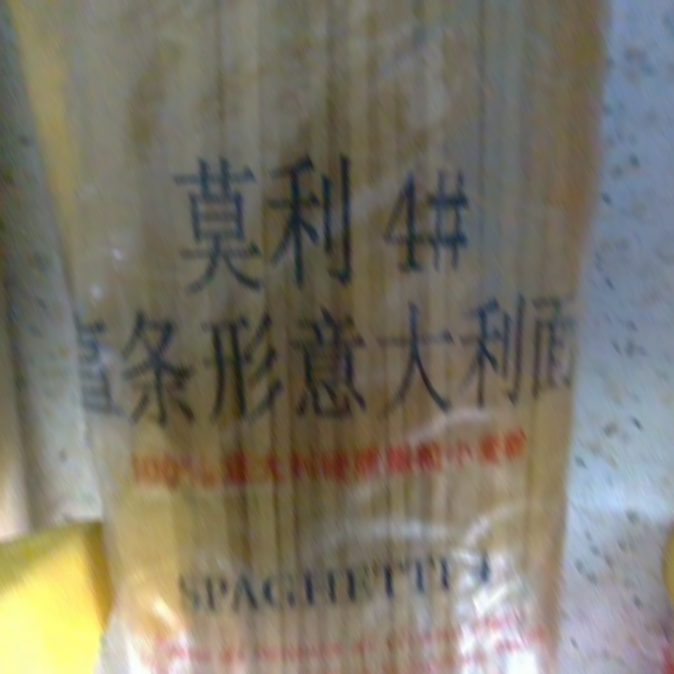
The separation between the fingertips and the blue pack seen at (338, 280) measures 5.0 centimeters.
